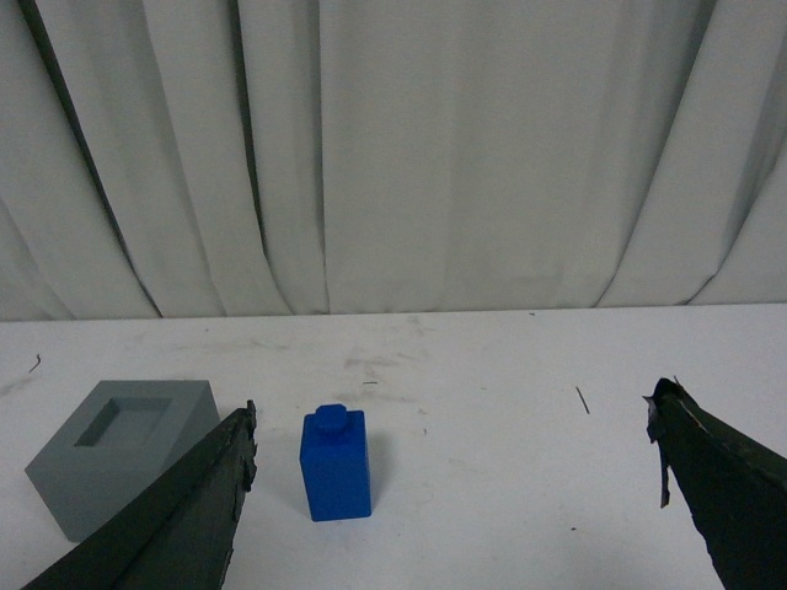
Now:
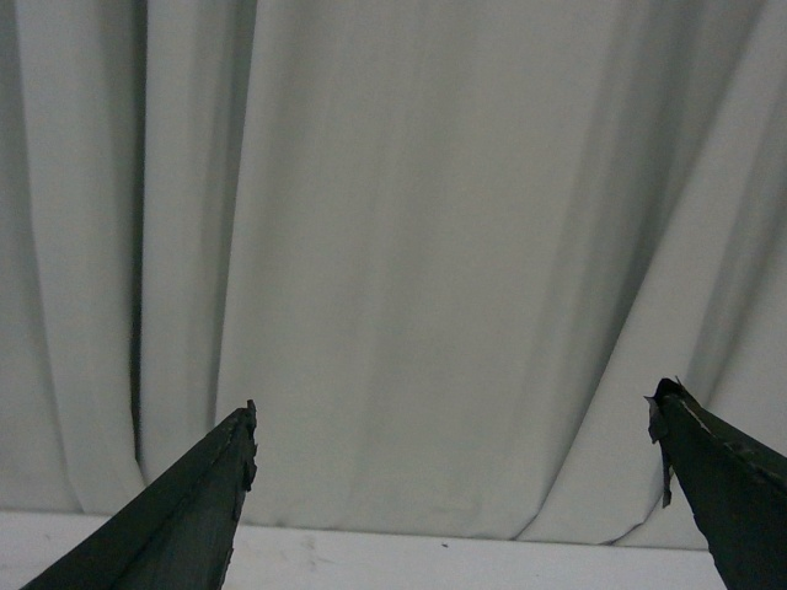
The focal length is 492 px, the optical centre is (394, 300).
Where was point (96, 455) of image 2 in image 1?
[232, 257]
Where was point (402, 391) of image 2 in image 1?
[485, 163]
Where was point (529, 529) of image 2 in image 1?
[608, 292]
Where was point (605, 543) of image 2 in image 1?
[680, 303]
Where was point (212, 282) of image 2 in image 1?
[307, 74]
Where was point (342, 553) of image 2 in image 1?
[444, 325]
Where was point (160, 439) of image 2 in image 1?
[281, 236]
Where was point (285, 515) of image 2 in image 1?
[391, 300]
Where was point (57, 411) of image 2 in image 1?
[195, 221]
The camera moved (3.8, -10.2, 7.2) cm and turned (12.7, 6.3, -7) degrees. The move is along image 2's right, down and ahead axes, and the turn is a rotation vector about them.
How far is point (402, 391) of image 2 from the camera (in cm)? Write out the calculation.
Match in image 1: (485, 163)
Lens distortion: small
Corrected for the turn = (485, 163) rotated by (-12.7, -6.3, 7) degrees = (436, 285)
Shift in y = 285 − 391 = -106 px
Pixels from centre = 285 − 300 = -15 px
Depth = (focal length × move down − pixels from centre × move ahead) ÷ shift = (492 × (-10.2) − (-15) × 7.2) ÷ (-106) = (-5018.4 − (-108)) ÷ (-106) = -4910.4 ÷ (-106) = 46.3 cm
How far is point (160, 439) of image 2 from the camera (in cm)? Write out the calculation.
Match in image 1: (281, 236)
Lens distortion: small
Corrected for the turn = (281, 236) rotated by (-12.7, -6.3, 7) degrees = (226, 328)
Shift in y = 328 − 439 = -111 px
Pixels from centre = 328 − 300 = 28 px
Depth = (focal length × move down − pixels from centre × move ahead) ÷ shift = (492 × (-10.2) − 28 × 7.2) ÷ (-111) = (-5018.4 − 201.6) ÷ (-111) = -5220 ÷ (-111) = 47.0 cm
